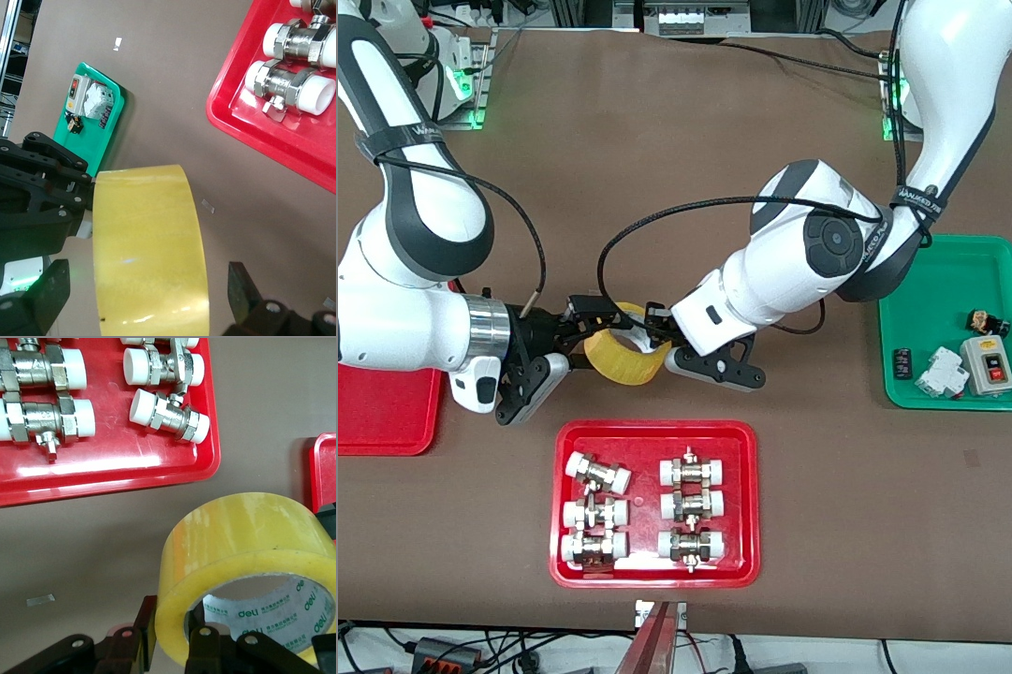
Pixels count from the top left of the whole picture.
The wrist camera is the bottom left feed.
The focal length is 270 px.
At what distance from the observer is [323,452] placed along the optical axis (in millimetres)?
540

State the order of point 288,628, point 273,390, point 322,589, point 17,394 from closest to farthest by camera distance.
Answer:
point 322,589, point 288,628, point 17,394, point 273,390

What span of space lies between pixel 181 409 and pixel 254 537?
0.949 ft

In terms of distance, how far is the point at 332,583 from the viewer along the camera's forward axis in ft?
0.387

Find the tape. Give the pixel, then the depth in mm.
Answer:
(258, 548), 112 mm

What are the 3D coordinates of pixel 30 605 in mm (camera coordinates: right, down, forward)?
(-163, 119, 335)

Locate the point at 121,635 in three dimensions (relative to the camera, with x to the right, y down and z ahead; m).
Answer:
(-0.020, 0.056, 0.118)

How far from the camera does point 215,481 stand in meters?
0.438

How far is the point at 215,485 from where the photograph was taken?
0.438 m

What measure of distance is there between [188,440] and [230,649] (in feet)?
1.007

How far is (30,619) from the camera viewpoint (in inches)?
13.20

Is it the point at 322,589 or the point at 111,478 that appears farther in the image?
the point at 111,478

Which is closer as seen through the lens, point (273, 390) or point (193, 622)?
point (193, 622)

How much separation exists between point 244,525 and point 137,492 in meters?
0.272

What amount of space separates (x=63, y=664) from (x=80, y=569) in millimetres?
266

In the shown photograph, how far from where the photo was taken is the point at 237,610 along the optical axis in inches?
7.31

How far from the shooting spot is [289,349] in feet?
1.625

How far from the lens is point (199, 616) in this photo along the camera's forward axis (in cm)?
13.5
